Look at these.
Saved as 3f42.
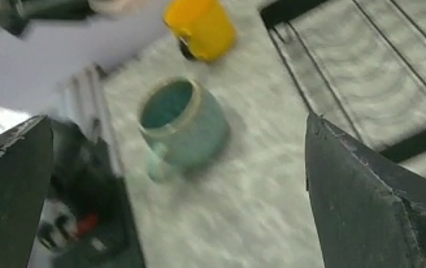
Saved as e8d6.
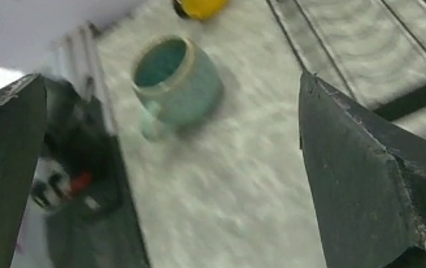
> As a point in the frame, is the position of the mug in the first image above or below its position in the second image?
below
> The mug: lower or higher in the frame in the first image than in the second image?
lower
